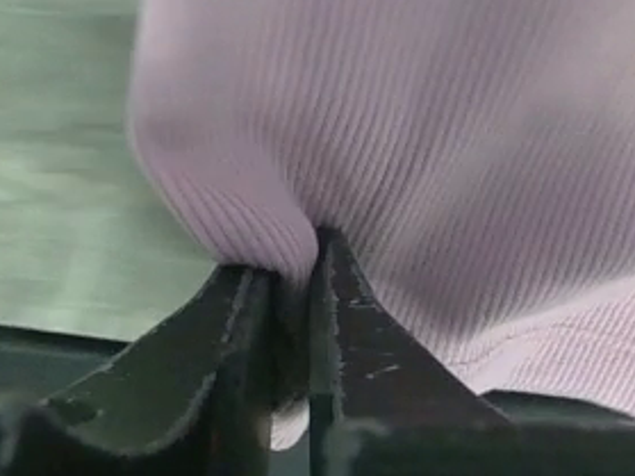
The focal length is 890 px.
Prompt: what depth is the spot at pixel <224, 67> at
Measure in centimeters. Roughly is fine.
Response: Approximately 12 centimeters.

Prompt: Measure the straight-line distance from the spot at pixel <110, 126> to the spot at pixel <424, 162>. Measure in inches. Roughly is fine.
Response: Approximately 2 inches.

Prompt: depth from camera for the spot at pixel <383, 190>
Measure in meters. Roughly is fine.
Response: Approximately 0.14 meters.

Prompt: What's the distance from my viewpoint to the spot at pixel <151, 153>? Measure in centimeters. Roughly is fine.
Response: Approximately 13 centimeters.

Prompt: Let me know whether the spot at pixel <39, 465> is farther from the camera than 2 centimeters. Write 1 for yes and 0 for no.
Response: 1

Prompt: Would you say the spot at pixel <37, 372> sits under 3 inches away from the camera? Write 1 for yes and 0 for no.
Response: 0

